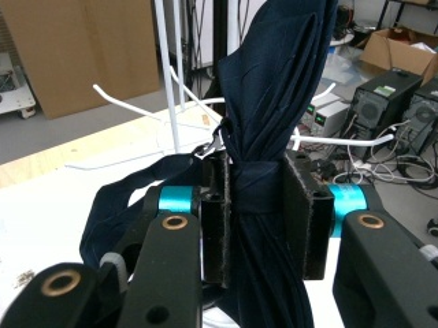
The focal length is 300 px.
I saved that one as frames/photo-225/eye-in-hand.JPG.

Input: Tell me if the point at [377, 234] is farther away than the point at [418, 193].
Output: No
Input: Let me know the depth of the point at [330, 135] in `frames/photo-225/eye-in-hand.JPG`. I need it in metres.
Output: 1.69 meters
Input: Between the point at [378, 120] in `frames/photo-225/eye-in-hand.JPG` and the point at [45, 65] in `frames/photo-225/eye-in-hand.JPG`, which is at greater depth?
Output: The point at [45, 65] in `frames/photo-225/eye-in-hand.JPG`
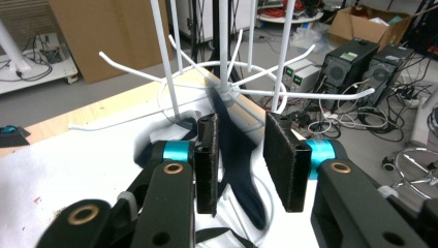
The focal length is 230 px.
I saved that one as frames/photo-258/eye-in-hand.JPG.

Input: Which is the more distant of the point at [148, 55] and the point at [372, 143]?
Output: The point at [148, 55]
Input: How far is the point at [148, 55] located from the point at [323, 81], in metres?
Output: 1.37 meters
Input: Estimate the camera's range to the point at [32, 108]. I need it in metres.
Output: 1.53 meters
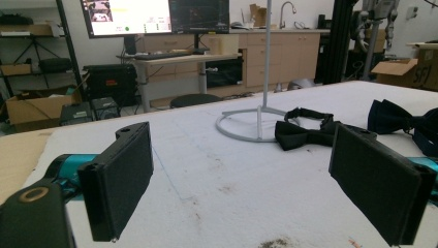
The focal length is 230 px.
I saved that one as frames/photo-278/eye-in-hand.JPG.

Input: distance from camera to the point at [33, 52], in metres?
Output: 2.48 meters
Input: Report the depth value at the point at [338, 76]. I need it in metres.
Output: 2.29 meters
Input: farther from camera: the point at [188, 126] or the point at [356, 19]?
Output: The point at [356, 19]
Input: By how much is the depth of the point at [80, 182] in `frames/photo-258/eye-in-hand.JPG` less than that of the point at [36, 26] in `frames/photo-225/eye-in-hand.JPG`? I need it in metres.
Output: 1.16 meters
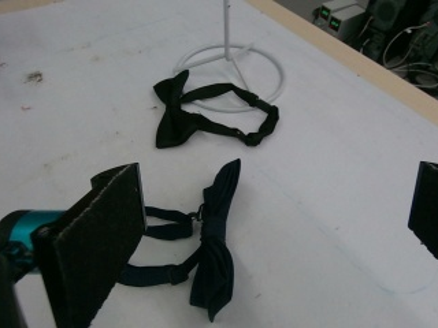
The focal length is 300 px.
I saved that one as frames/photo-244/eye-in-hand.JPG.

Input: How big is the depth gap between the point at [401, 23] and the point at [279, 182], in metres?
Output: 1.03 meters
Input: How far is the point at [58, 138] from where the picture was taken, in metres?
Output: 0.31 meters
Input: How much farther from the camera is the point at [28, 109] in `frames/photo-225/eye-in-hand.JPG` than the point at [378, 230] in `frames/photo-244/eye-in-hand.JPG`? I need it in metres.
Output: 1.50 meters
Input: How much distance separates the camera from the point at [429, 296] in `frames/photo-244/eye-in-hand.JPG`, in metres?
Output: 0.21 meters
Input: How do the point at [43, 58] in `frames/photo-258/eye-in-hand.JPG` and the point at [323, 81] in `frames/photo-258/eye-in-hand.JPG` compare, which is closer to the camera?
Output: The point at [323, 81] in `frames/photo-258/eye-in-hand.JPG`
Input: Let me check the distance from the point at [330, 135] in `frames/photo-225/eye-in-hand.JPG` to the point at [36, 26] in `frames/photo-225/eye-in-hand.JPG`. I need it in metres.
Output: 1.66 meters
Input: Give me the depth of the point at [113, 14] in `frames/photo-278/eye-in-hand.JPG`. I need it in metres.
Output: 1.45 meters
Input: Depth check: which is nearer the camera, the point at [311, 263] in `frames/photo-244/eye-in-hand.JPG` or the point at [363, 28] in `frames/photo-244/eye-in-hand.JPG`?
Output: The point at [311, 263] in `frames/photo-244/eye-in-hand.JPG`
